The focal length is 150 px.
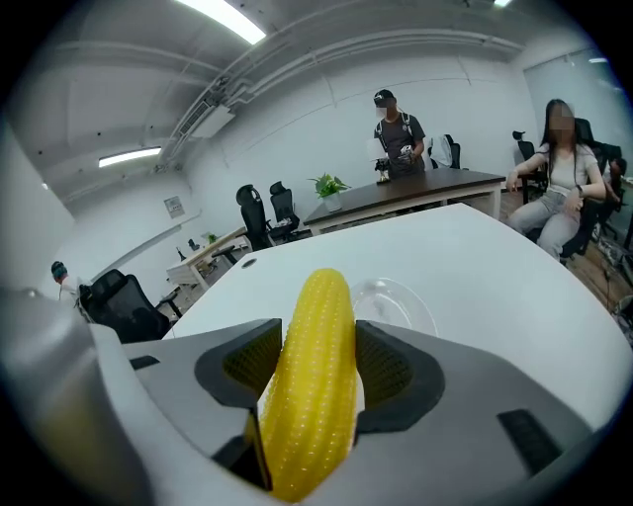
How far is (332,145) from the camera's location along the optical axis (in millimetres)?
2348

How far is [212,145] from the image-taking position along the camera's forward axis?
288.0cm

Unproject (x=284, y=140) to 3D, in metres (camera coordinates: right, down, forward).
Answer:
(-0.643, -2.067, 2.505)

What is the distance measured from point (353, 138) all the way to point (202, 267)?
14.970 feet

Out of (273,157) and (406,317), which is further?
(273,157)

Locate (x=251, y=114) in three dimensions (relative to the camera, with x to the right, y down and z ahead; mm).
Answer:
(-1367, -2773, 2343)

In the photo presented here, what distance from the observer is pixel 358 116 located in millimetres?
1984

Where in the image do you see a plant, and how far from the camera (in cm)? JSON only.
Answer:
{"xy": [328, 187], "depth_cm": 81.1}

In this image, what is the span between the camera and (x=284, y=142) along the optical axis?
252.0 cm

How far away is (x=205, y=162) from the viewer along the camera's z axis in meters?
3.16

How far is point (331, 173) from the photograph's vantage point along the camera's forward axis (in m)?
2.59

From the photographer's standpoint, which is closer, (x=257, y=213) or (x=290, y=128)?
(x=257, y=213)

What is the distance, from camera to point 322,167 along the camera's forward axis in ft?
8.46

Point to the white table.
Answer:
(494, 287)

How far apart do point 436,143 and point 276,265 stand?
2.89 metres

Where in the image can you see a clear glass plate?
(399, 301)

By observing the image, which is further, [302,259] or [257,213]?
[257,213]

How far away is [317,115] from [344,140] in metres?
0.68

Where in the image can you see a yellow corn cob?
[316, 385]

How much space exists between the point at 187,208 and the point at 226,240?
345.2cm

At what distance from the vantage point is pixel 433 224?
0.35 metres
